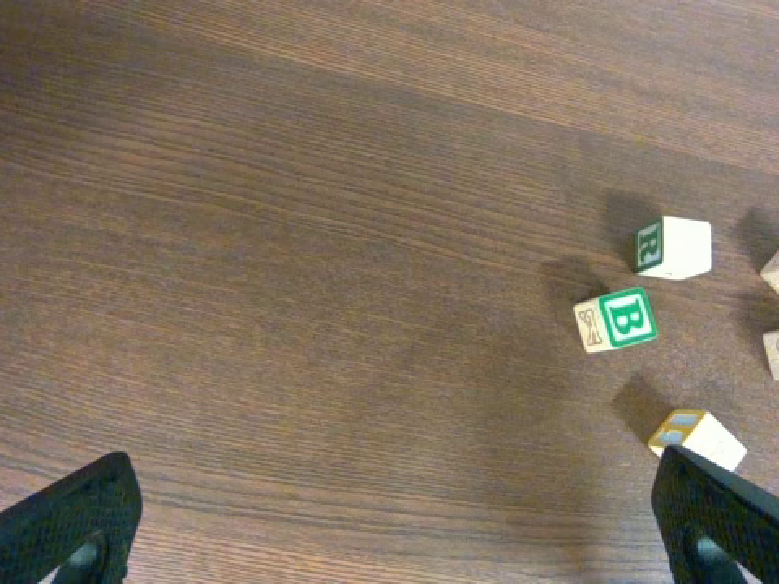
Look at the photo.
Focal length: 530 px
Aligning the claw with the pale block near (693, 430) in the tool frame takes 16.2 cm right and 12.2 cm down.
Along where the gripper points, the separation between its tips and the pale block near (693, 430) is 15.5 cm.
